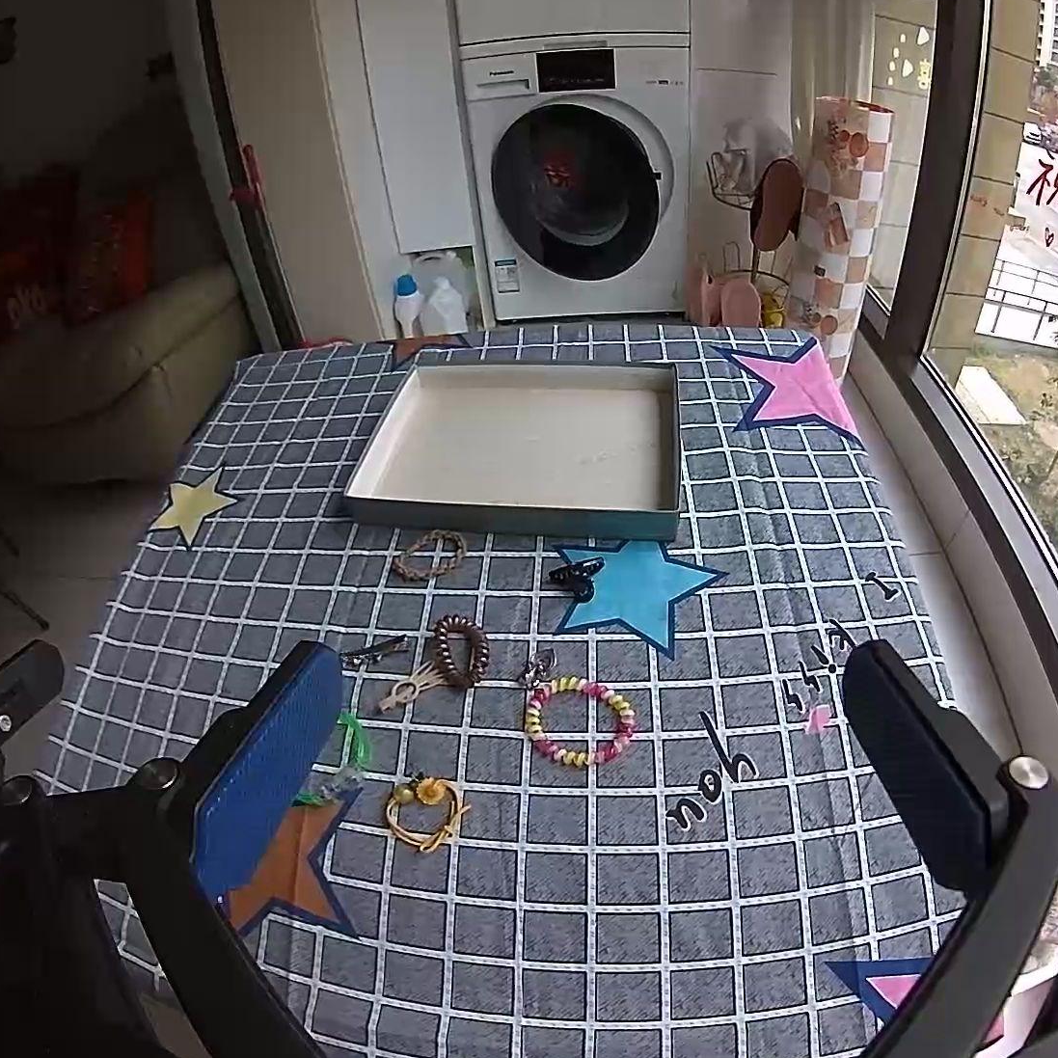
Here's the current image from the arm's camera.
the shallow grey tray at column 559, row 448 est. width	12 inches.
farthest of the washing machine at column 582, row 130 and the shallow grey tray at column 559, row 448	The washing machine.
